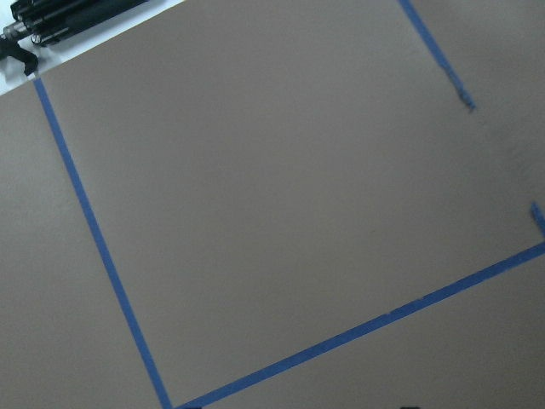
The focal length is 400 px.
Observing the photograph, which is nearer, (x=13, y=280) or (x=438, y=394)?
(x=438, y=394)

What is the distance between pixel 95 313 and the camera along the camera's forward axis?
36.6 centimetres

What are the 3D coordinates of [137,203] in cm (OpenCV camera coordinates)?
(-12.7, -0.3, 37.1)

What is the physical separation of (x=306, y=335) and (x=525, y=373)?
0.191 metres

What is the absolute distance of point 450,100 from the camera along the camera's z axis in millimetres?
361

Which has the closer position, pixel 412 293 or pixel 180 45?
pixel 412 293

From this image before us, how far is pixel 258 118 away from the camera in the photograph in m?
0.370

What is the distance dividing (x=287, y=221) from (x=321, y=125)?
94 mm

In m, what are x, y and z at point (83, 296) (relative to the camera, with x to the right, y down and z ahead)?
(-0.176, 0.084, 0.368)

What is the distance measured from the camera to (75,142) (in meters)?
0.379

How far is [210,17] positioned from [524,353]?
418 millimetres

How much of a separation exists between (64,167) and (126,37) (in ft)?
0.460

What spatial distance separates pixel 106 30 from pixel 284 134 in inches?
8.84

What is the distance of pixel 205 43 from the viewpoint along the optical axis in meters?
0.378

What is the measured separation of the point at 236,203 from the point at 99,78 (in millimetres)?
181

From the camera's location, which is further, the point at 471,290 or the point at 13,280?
the point at 13,280

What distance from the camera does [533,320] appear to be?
34.3 cm

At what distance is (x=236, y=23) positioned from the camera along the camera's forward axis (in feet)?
1.241

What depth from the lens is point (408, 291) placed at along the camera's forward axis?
13.82 inches

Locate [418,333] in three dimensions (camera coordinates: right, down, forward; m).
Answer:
(0.128, 0.111, 0.348)

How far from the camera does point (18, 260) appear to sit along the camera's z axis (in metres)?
0.374
